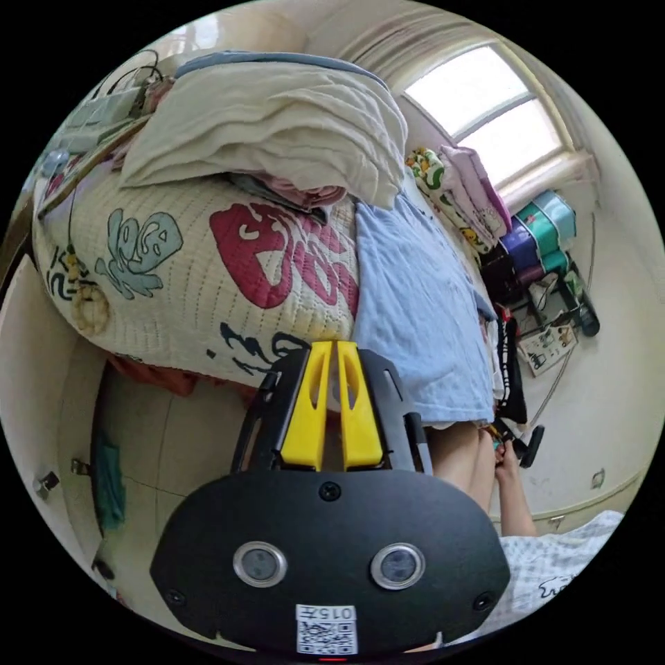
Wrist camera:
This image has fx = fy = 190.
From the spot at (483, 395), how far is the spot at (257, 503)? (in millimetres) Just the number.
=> 539
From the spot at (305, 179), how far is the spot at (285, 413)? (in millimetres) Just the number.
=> 159
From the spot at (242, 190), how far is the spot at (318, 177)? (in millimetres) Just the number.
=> 108
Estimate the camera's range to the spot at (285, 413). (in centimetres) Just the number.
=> 7.4
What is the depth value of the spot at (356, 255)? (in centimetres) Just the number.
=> 25.3
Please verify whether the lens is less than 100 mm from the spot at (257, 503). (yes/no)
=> Yes.
